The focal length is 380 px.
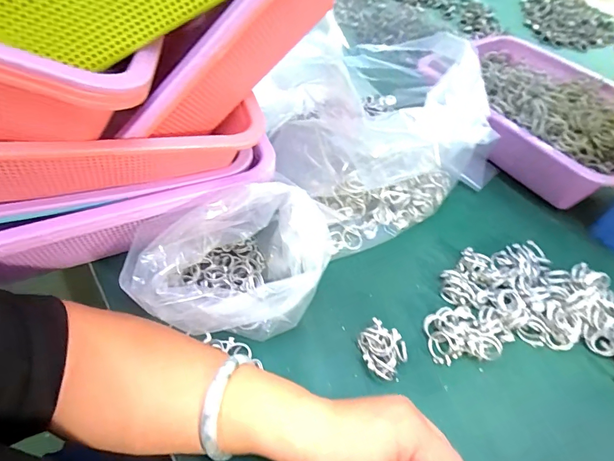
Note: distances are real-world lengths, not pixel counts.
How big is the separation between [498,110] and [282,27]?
12.73 inches

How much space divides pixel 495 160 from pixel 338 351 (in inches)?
13.66

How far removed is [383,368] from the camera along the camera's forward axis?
327mm

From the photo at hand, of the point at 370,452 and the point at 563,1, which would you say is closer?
the point at 370,452

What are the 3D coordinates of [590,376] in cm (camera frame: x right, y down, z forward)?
(26.3, 13.5, 35.4)

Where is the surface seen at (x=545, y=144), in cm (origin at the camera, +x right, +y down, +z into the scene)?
(27.6, -9.9, 44.3)

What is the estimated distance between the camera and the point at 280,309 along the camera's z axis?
1.014 ft

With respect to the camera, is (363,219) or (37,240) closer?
(37,240)

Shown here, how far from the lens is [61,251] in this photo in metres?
0.327

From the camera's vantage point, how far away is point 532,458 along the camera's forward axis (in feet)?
1.021

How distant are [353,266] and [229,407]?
7.95 inches

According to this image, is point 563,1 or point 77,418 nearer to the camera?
point 77,418

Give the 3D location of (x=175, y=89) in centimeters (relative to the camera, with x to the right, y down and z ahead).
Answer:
(-9.4, -10.0, 27.4)

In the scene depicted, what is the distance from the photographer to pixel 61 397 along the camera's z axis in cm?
24.9

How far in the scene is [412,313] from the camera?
1.253 feet

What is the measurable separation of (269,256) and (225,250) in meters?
0.048

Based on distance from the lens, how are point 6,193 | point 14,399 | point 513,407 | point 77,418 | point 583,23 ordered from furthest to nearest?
1. point 583,23
2. point 513,407
3. point 6,193
4. point 77,418
5. point 14,399

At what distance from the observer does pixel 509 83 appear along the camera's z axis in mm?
518

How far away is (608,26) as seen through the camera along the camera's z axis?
0.816m

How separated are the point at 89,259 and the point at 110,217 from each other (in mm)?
85

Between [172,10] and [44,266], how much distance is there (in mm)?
251

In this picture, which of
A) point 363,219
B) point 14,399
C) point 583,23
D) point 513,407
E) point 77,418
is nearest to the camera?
point 14,399

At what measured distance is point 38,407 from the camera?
24.0cm
